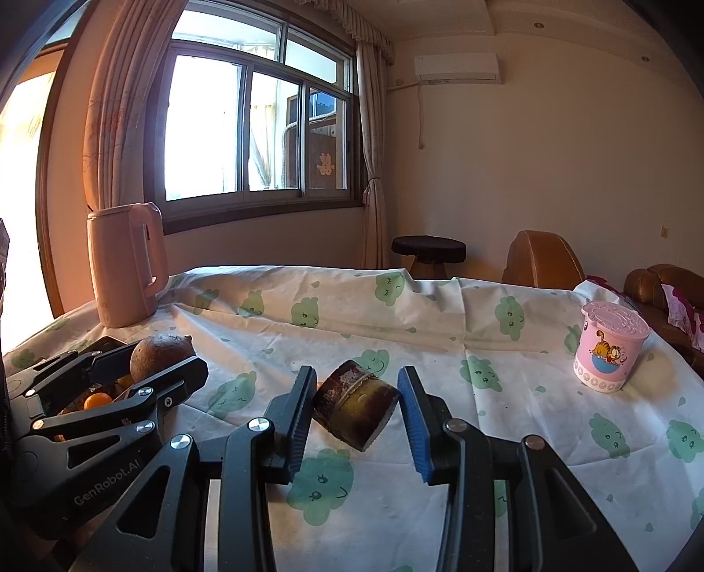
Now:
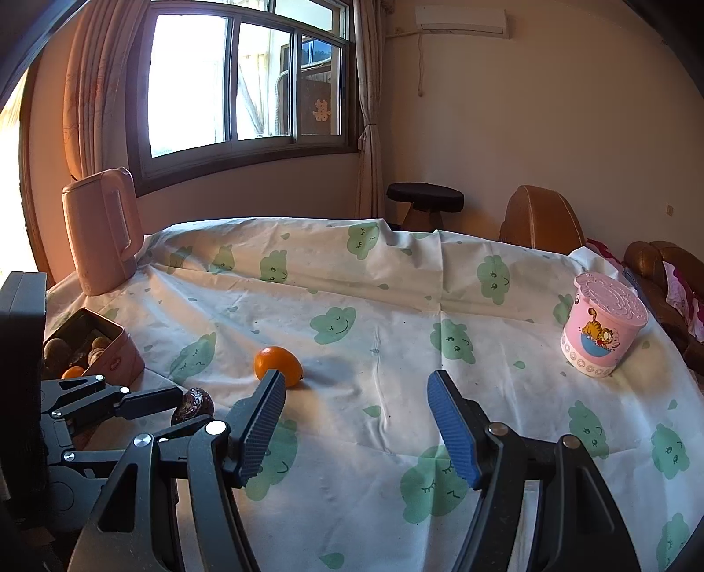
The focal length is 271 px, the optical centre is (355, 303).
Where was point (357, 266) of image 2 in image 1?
[387, 312]
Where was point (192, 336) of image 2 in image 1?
[229, 374]
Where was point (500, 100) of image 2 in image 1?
[497, 147]
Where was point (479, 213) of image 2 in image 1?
[481, 262]
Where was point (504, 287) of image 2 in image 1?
[519, 324]
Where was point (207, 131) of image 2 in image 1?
[217, 180]
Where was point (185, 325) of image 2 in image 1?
[220, 364]
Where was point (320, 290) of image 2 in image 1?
[353, 334]
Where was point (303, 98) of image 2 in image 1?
[311, 151]
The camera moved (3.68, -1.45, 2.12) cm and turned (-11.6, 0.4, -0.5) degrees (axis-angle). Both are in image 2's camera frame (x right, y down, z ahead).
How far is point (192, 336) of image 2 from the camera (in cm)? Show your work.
In image 1: (229, 374)
Lens distortion: too large to triangulate
Depth by eye ≈ 25.4 cm
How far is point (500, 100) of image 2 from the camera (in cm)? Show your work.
In image 1: (497, 147)
Lens distortion: too large to triangulate
Depth by eye ≈ 147.6 cm
